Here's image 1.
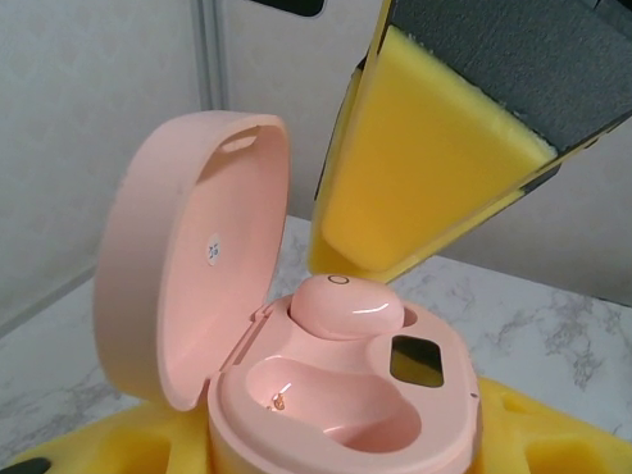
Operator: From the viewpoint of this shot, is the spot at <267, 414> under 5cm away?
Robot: no
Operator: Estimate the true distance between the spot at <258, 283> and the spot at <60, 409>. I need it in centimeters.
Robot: 47.6
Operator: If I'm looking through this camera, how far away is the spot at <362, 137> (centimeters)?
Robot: 8.5
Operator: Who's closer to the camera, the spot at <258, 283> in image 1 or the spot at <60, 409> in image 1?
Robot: spot at <258, 283> in image 1
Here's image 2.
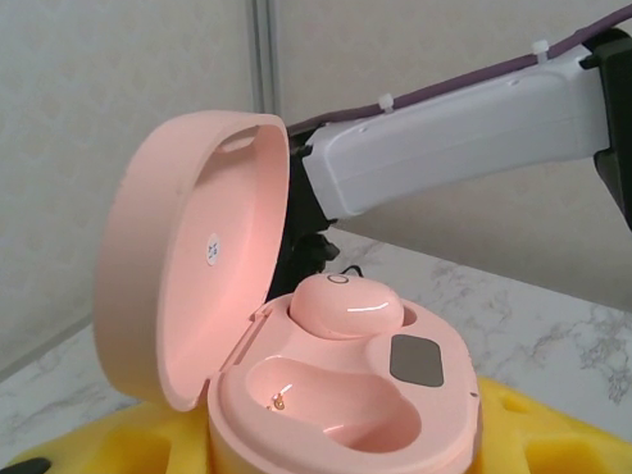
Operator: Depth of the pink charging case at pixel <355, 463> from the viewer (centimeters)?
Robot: 5.6
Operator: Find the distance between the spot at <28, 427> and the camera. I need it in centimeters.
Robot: 51.0
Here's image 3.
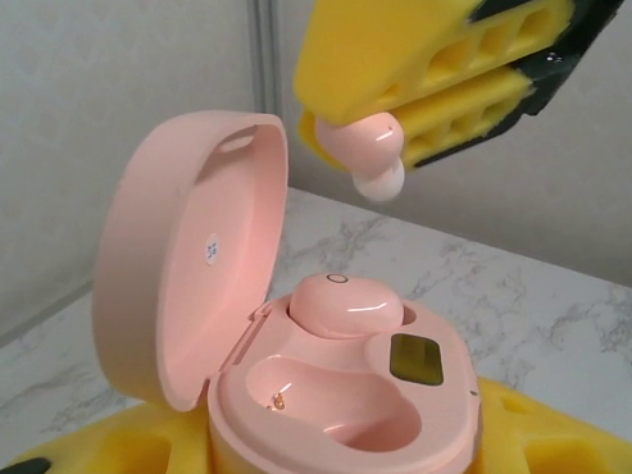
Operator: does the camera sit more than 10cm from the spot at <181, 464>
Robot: no
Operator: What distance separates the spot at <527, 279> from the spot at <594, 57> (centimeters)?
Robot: 28.3
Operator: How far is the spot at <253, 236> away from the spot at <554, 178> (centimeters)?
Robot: 67.6
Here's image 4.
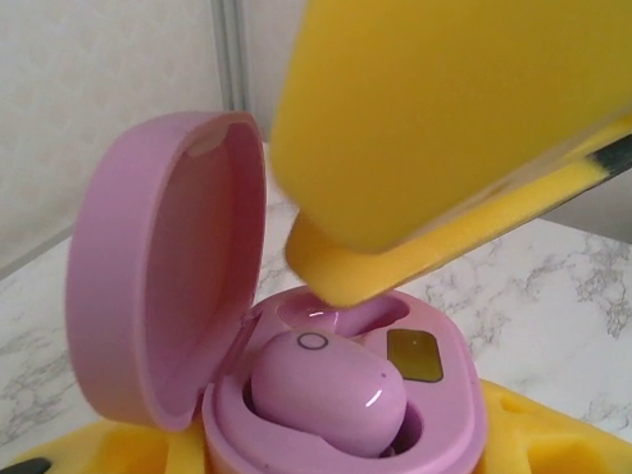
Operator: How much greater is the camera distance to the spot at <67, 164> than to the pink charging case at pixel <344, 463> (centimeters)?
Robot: 57.5
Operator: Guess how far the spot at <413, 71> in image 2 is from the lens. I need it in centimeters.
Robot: 74.1
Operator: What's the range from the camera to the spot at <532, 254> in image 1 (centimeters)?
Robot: 73.4
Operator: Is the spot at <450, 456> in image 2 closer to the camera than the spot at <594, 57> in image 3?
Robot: yes
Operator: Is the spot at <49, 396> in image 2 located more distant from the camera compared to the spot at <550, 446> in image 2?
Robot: yes
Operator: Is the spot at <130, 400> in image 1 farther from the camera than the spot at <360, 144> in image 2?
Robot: yes
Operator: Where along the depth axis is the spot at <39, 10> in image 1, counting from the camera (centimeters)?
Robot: 55.5
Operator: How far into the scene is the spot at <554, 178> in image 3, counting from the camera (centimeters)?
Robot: 67.8
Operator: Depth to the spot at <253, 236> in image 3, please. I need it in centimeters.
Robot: 10.1
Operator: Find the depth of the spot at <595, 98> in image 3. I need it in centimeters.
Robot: 60.7
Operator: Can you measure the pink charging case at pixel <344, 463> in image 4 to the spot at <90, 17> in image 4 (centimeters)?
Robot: 66.4
